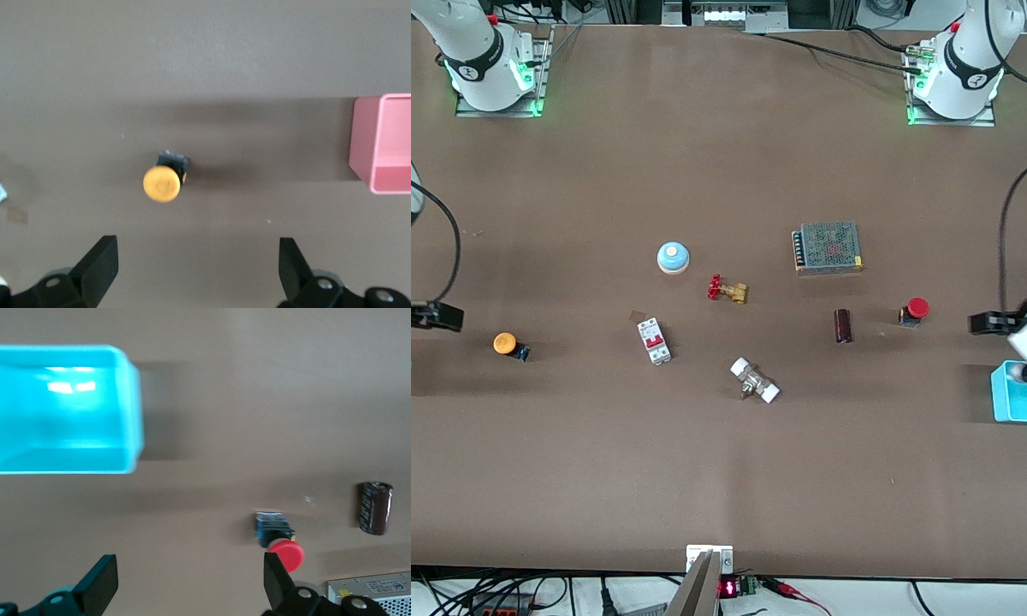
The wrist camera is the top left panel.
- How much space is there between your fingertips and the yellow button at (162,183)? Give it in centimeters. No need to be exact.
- Roughly 13 cm.
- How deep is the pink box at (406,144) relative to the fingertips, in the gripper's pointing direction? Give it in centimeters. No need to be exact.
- 20 cm or so.
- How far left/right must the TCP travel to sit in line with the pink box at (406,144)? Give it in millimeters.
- Just about 258 mm right.
